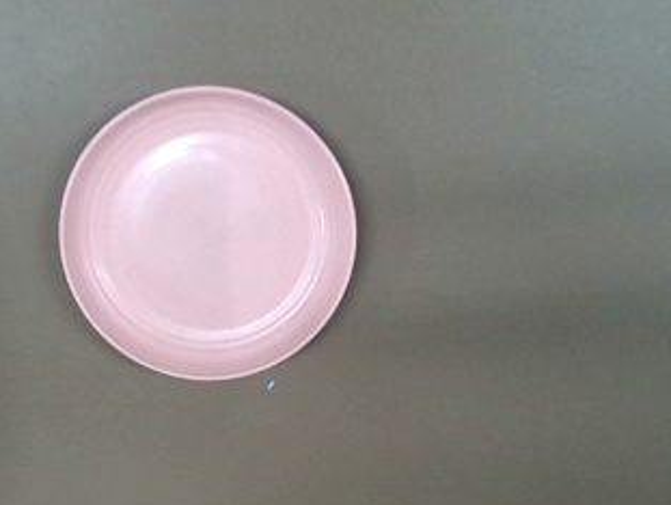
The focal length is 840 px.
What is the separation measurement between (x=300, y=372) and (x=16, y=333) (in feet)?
0.680

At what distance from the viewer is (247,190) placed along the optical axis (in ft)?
1.876

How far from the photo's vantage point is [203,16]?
0.552 meters

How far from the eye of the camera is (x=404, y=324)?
1.985 ft

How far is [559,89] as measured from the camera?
58.6 cm

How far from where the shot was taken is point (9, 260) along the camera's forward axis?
1.855ft

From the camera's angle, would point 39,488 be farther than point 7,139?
Yes

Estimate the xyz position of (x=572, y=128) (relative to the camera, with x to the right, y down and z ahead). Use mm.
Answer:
(156, -83, 592)

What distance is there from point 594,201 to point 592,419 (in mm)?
159

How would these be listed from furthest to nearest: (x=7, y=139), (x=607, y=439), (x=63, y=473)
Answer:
(x=607, y=439) → (x=63, y=473) → (x=7, y=139)

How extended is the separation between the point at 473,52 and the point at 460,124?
47 mm

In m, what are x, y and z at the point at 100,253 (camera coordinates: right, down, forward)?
(-0.162, 0.001, 0.562)

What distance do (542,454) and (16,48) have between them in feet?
1.545

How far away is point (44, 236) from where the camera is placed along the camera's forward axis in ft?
1.856

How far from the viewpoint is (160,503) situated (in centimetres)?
61.0

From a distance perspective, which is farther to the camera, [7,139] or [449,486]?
[449,486]

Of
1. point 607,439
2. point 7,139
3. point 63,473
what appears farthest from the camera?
point 607,439

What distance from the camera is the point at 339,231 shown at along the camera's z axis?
22.61 inches

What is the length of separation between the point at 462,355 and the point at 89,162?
29.4 centimetres

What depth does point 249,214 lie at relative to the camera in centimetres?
57.5

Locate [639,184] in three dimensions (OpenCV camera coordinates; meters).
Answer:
(0.203, -0.045, 0.604)

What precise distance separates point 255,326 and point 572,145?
247 millimetres

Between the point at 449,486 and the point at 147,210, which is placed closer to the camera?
the point at 147,210
